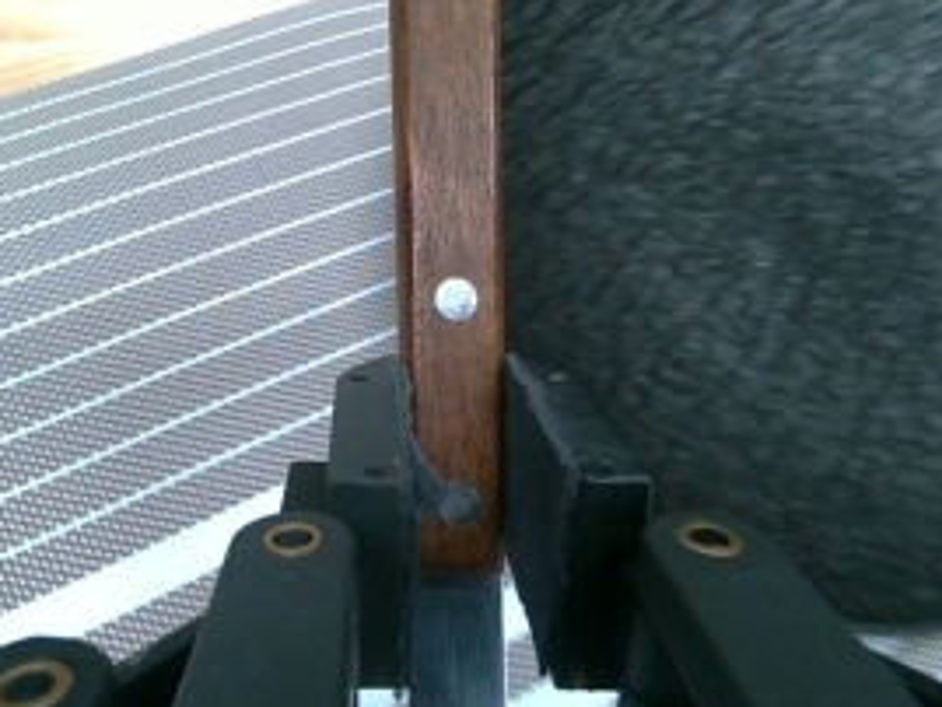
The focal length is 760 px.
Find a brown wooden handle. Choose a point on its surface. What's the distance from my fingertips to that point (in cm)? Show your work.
Where the fingertips would meet: pixel (446, 426), depth: about 11.2 cm
Brown wooden handle: pixel (446, 113), depth: about 9.4 cm
Ahead = object depth - fingertip depth = 9.4 - 11.2 = -1.8 cm
Right of the fingertips: about -0.1 cm
Down from the fingertips: about -3.9 cm
Distance = sqrt(ahead^2 + right^2 + down^2) = sqrt((-1.8)^2 + (-0.1)^2 + (-3.9)^2) = 4.3 cm
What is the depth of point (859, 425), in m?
0.196
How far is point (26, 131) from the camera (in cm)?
21.4
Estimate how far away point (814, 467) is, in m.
0.189
